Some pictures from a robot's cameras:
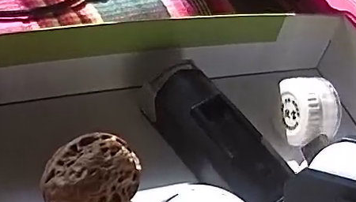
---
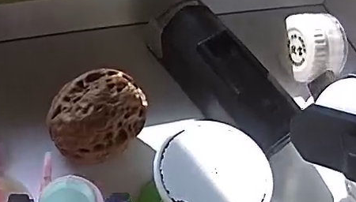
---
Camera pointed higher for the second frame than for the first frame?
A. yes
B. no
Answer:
B.
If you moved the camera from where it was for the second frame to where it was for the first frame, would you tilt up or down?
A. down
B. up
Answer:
B.
